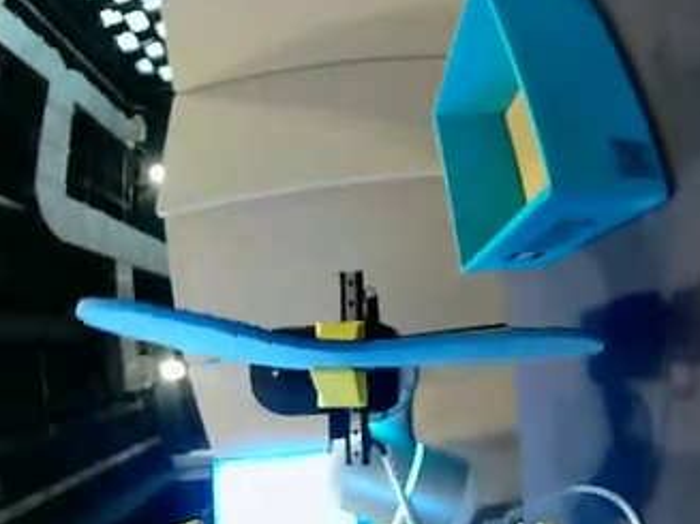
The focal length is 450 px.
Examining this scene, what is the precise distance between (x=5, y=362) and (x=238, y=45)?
3613mm

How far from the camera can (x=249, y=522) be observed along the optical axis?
1655mm

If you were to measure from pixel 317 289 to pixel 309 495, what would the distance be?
88.5 cm

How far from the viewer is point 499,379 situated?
194.9 centimetres

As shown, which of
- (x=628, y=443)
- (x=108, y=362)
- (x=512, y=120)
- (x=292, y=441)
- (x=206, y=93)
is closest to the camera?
(x=628, y=443)

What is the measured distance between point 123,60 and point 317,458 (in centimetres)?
489.7

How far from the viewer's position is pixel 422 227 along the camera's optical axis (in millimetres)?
1894

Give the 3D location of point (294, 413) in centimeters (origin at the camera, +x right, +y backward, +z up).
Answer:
(-4.2, -32.0, -11.2)

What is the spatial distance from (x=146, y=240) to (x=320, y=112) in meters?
4.560

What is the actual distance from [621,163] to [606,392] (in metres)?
0.315

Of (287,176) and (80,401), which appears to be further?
(80,401)

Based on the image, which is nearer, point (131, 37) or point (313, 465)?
point (313, 465)

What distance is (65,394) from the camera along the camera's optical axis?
4099 mm

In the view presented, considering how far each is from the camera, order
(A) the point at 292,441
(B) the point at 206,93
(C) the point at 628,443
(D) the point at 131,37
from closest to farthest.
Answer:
1. (C) the point at 628,443
2. (A) the point at 292,441
3. (B) the point at 206,93
4. (D) the point at 131,37

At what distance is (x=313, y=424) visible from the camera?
1.947 metres

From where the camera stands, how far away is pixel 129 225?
553.4 cm

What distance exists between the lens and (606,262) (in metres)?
0.503

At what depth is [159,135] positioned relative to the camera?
5425 millimetres

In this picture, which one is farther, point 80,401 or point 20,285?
point 80,401

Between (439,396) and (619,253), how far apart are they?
162.1 cm

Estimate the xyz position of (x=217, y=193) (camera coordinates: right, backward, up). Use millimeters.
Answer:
(-565, -1881, 312)

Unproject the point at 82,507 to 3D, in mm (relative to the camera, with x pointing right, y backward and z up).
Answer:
(-3089, -3849, -2539)

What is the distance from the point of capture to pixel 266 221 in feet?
6.232
